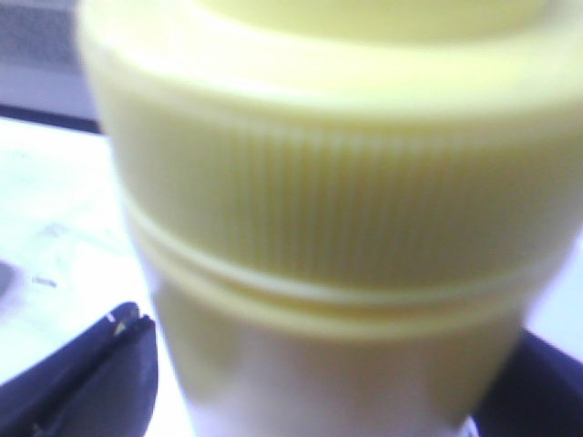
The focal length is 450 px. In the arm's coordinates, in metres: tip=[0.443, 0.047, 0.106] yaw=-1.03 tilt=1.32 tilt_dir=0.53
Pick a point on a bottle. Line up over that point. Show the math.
Bottle: at (351, 173)
Where the gripper would land: (300, 344)
Offset right in the picture ≈ 0.016 m
Offset up in the picture ≈ 0.043 m
Picture right, in the arm's axes = (cos(yaw), sin(yaw)) = (cos(-1.03), sin(-1.03)) = (0.515, -0.857)
Picture up, in the arm's axes = (-sin(yaw), cos(yaw)) = (0.857, 0.515)
Move = offset right × picture right + offset up × picture up = 0.016 × (0.515, -0.857) + 0.043 × (0.857, 0.515) = (0.045, 0.008) m
Target = tip + move = (0.443, 0.047) + (0.045, 0.008) = (0.488, 0.055) m
Distance to move = √(0.045² + 0.008²) = 0.046 m
Lined up already (within 0.02 m)? 0.046 ≥ 0.02, so no
